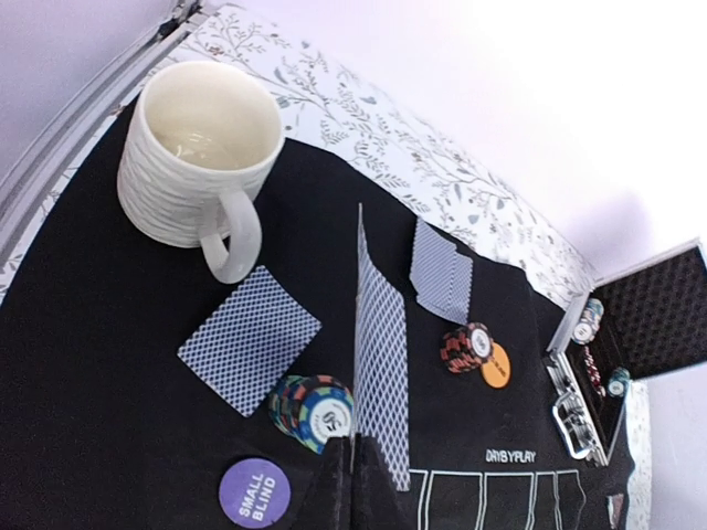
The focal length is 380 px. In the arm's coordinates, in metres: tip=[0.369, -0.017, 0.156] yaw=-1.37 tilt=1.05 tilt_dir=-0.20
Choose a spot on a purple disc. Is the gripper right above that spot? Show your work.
Purple disc: pixel (254, 491)
Spot straight below the gripper: (218, 439)
Gap right in the image ≈ 0.024 m
Gap up in the image ≈ -0.032 m
Image right, in the arm's axes = (cos(yaw), sin(yaw)) = (cos(-1.37), sin(-1.37)) = (0.199, -0.980)
Image up, in the arm's axes = (-sin(yaw), cos(yaw)) = (0.980, 0.199)
Move = gap right * image right + gap up * image up = 0.024 * (0.199, -0.980) + (-0.032) * (0.980, 0.199) = (-0.027, -0.030) m
Target = tip + move = (0.369, -0.017) + (-0.027, -0.030) = (0.342, -0.047) m
Length of the move = sqrt((-0.027)^2 + (-0.030)^2) = 0.040 m
Lined up (within 0.02 m)? 0.040 >= 0.02, so no
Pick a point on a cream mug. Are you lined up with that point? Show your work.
Cream mug: pixel (204, 140)
Spot straight below the gripper: (218, 439)
Gap right in the image ≈ -0.046 m
Gap up in the image ≈ 0.204 m
Image right, in the arm's axes = (cos(yaw), sin(yaw)) = (cos(-1.37), sin(-1.37)) = (0.199, -0.980)
Image up, in the arm's axes = (-sin(yaw), cos(yaw)) = (0.980, 0.199)
Move = gap right * image right + gap up * image up = -0.046 * (0.199, -0.980) + 0.204 * (0.980, 0.199) = (0.191, 0.086) m
Target = tip + move = (0.369, -0.017) + (0.191, 0.086) = (0.560, 0.069) m
Length of the move = sqrt(0.191^2 + 0.086^2) = 0.209 m
Lined up (within 0.02 m)? 0.209 >= 0.02, so no
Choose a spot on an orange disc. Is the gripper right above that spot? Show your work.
Orange disc: pixel (499, 381)
Spot straight below the gripper: (218, 439)
Gap right in the image ≈ 0.282 m
Gap up in the image ≈ 0.057 m
Image right, in the arm's axes = (cos(yaw), sin(yaw)) = (cos(-1.37), sin(-1.37)) = (0.199, -0.980)
Image up, in the arm's axes = (-sin(yaw), cos(yaw)) = (0.980, 0.199)
Move = gap right * image right + gap up * image up = 0.282 * (0.199, -0.980) + 0.057 * (0.980, 0.199) = (0.112, -0.265) m
Target = tip + move = (0.369, -0.017) + (0.112, -0.265) = (0.481, -0.282) m
Length of the move = sqrt(0.112^2 + (-0.265)^2) = 0.288 m
Lined up (within 0.02 m)? 0.288 >= 0.02, so no
